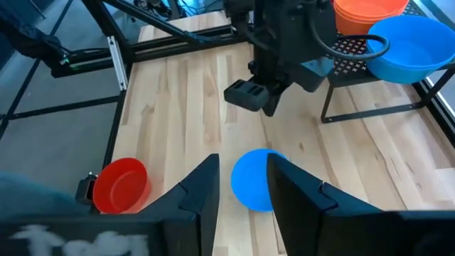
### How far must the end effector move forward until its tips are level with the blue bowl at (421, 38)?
31.5 cm along the approach axis.

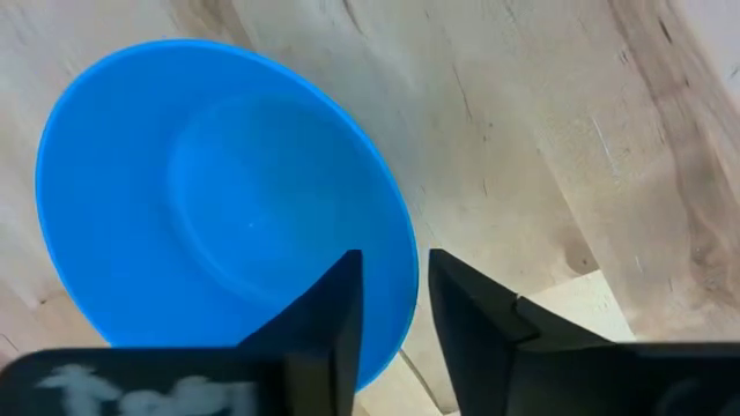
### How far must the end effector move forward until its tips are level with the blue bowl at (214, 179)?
4.9 cm along the approach axis.

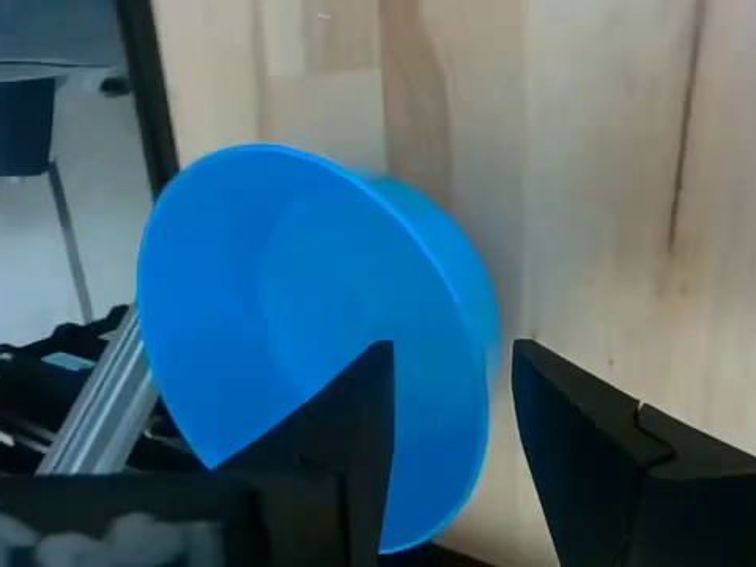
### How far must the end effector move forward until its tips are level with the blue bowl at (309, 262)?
7.2 cm along the approach axis.

